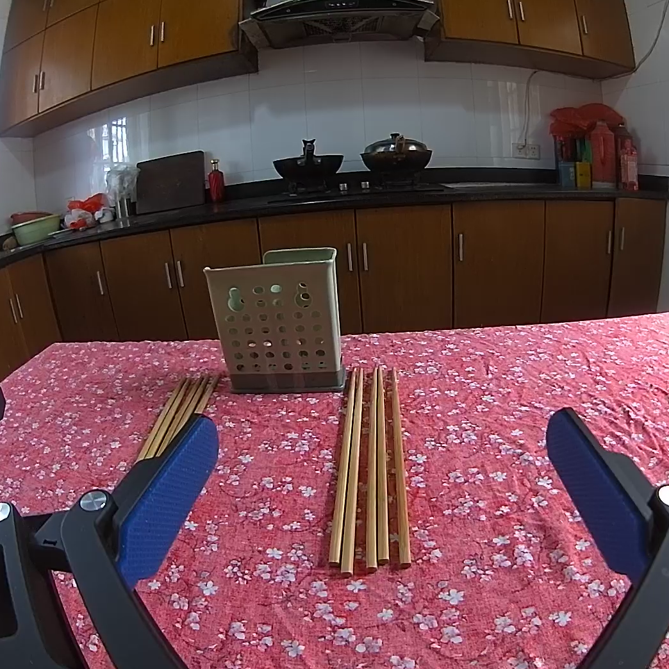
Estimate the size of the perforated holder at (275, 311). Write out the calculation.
Physical size ≈ 15.7 cm
Opposite edges: (269, 251), (278, 392)
Apparent size = sqrt((278 - 269)^2 + (392 - 251)^2) = 141 px
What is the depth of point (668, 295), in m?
1.66
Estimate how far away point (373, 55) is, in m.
1.81
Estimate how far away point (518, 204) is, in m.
1.54
